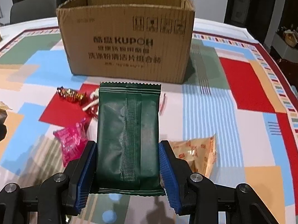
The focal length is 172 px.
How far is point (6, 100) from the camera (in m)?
0.310
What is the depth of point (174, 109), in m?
0.275
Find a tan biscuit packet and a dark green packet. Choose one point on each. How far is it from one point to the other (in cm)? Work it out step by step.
Tan biscuit packet: at (196, 153), depth: about 17.7 cm
Dark green packet: at (128, 129), depth: about 11.8 cm
Gap in the image plane: about 8.8 cm
Depth gap = 17.7 - 11.8 = 5.9 cm
Straight-line distance = sqrt(gap in the image plane^2 + depth gap^2) = sqrt(8.8^2 + 5.9^2) = 10.6 cm
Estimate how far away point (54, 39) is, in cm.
50.8
